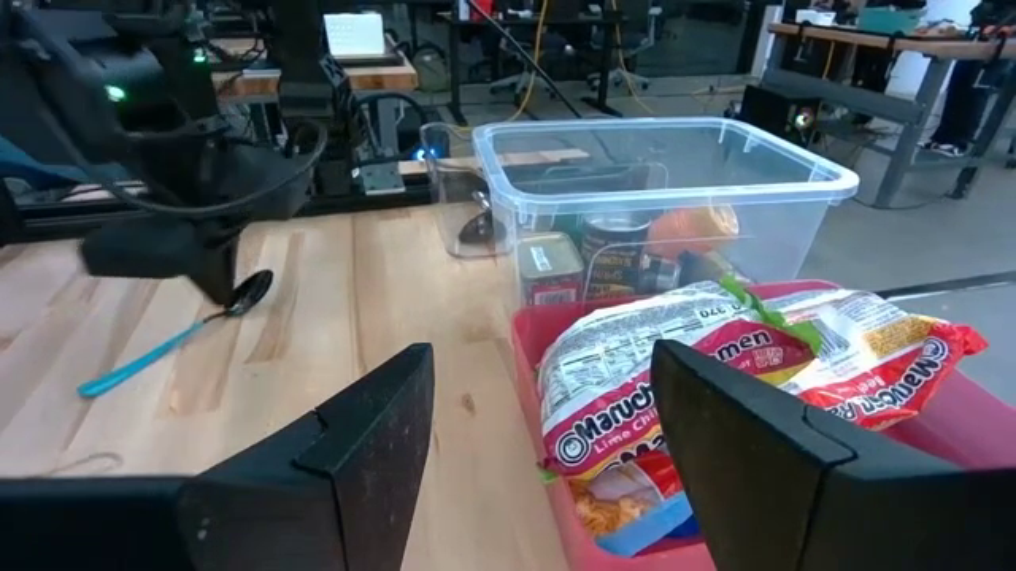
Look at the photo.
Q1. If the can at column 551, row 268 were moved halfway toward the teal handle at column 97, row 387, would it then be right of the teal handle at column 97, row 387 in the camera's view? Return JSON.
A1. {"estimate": "yes"}

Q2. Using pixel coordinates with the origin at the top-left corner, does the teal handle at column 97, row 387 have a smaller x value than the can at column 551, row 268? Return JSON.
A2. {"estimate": "yes"}

